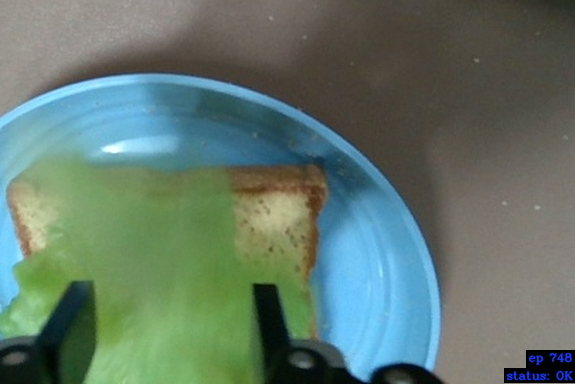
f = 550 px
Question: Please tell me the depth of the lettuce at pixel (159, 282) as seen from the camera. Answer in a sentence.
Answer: The estimated depth of the lettuce at pixel (159, 282) from the camera is 0.185 m.

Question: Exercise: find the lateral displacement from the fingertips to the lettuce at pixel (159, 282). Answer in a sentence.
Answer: Lining my fingers up with the lettuce at pixel (159, 282) takes a sideways move of 0.007 m left.

